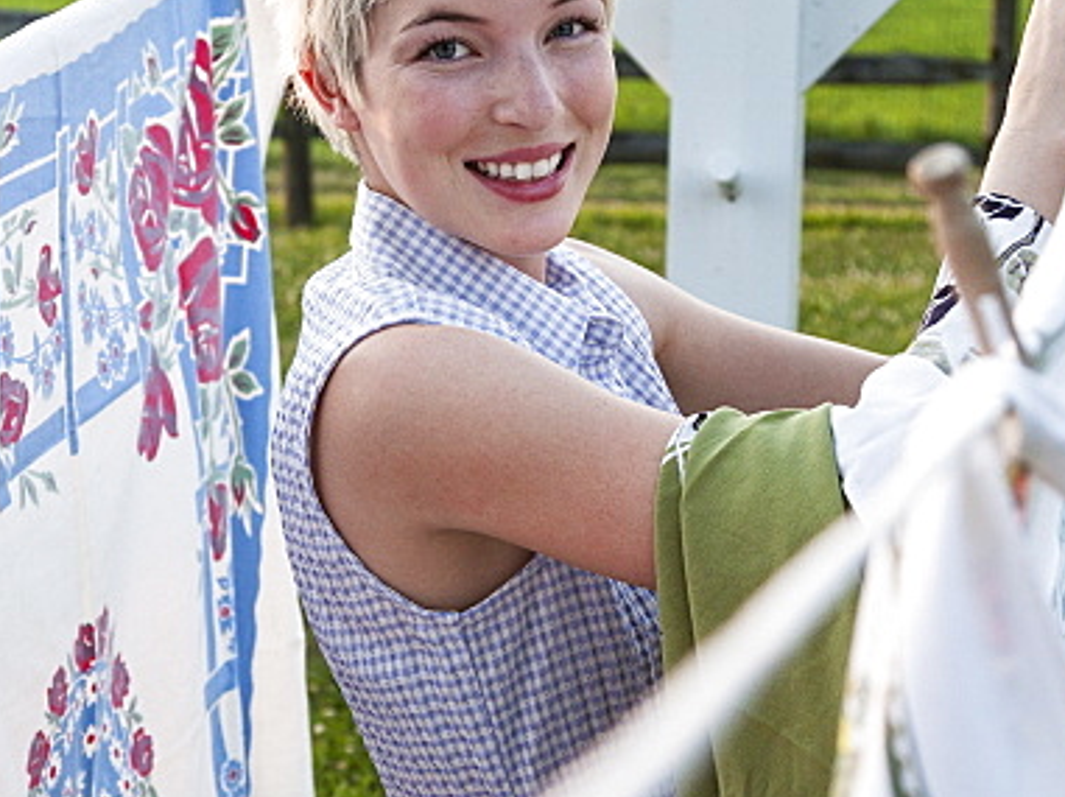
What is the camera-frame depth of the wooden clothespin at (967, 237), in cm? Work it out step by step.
Edge pixels: (931, 145), (1016, 352)
Real size across the view ≈ 7.6 cm
Apparent size = √((1016 − 931)² + (352 − 145)²) = 224 px
Focal length ≈ 2390 px
Depth = focal length × real size ÷ apparent size = 2390 × 7.6 ÷ 224 = 81.1 cm
